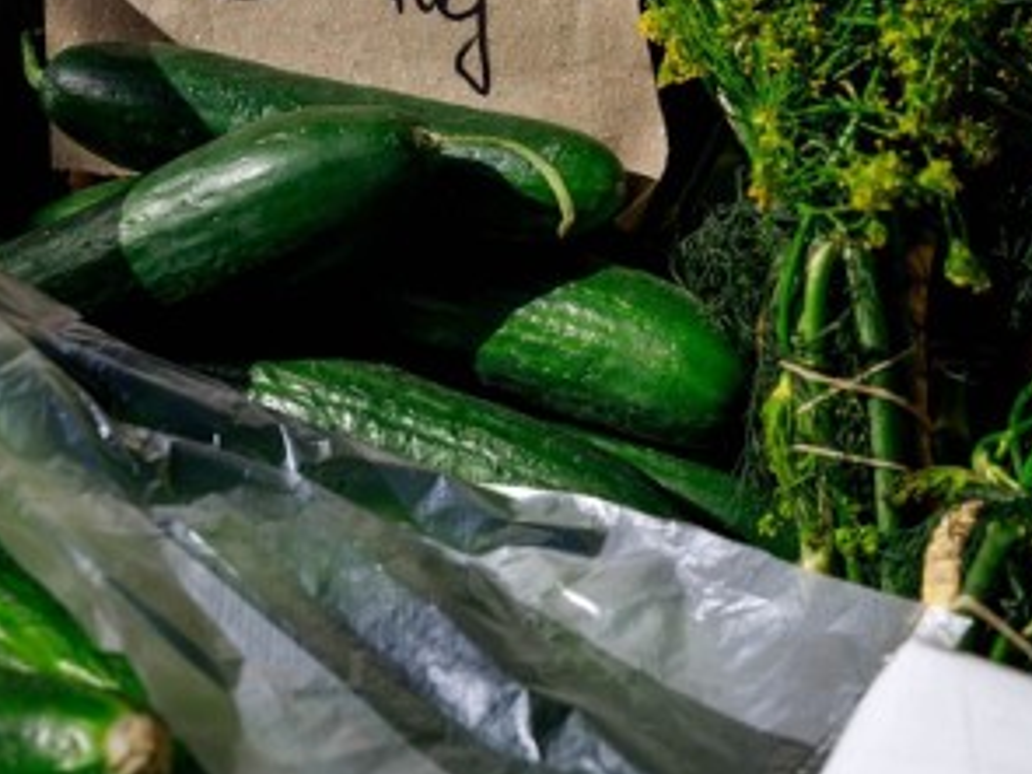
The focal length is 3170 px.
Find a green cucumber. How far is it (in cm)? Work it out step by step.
Pixel: (243, 92)
Opposite edges: (33, 78), (627, 190)
Span in the image = sqrt((627 - 33)^2 + (190 - 78)^2) = 604 px
Actual span: about 15.2 cm
Distance = focal length * actual span / span in the image = 3170 * 15.2 / 604 = 79.8 cm
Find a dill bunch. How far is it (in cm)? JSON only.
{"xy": [918, 61], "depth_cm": 68.7}
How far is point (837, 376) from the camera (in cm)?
69.2
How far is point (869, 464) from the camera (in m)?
0.686
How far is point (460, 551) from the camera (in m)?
0.695
